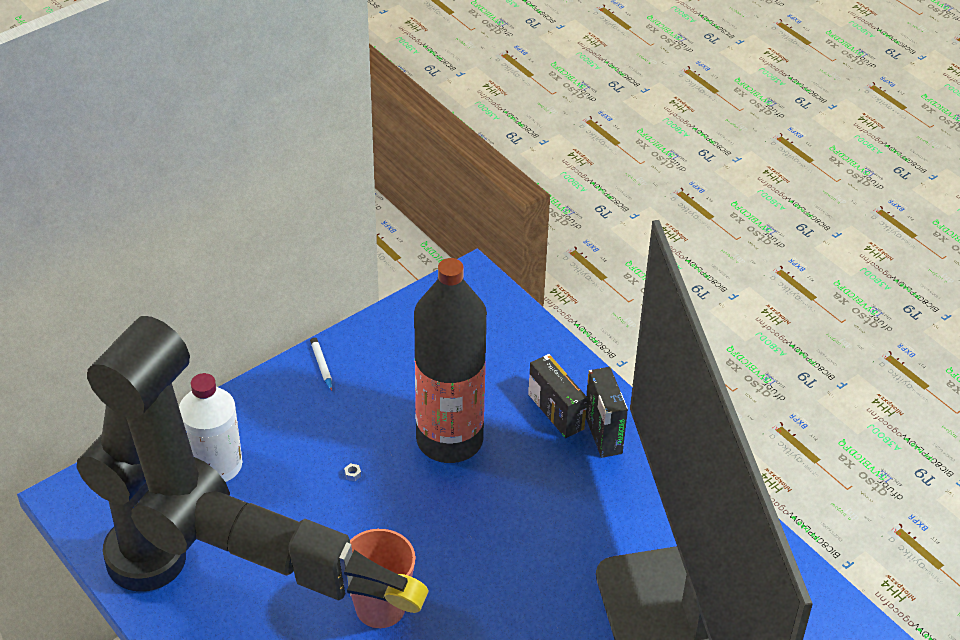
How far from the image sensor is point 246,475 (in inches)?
86.78

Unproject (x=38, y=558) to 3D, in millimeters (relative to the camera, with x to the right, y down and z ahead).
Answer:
(-697, 376, 2727)

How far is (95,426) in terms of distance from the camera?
2.627m

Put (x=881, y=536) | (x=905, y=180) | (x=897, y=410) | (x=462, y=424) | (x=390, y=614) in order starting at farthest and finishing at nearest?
(x=905, y=180) > (x=897, y=410) > (x=881, y=536) > (x=462, y=424) > (x=390, y=614)

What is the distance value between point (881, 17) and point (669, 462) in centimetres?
256.5

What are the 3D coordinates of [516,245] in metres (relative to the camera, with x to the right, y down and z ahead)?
(0.072, -0.146, 3.395)

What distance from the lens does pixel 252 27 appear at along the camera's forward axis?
2345mm

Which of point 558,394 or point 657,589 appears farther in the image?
point 558,394

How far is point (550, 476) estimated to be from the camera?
2211mm

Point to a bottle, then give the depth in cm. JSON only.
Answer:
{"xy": [450, 367], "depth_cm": 209.1}

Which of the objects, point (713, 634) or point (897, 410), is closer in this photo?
point (713, 634)

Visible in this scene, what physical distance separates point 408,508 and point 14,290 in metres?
0.637

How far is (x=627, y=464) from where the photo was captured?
222.7cm

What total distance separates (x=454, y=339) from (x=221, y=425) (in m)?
0.313

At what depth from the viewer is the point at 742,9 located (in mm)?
4278

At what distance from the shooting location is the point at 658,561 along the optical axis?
2.109 metres

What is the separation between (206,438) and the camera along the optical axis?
83.77 inches

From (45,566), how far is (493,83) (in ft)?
5.815
